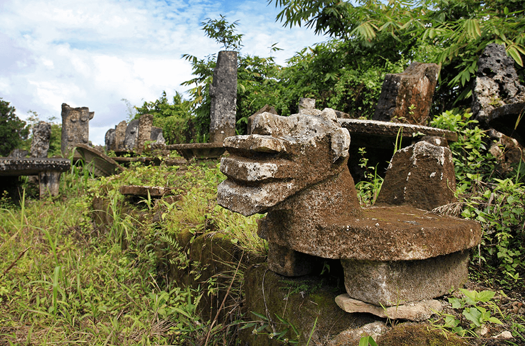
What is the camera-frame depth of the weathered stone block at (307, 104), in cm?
408.2
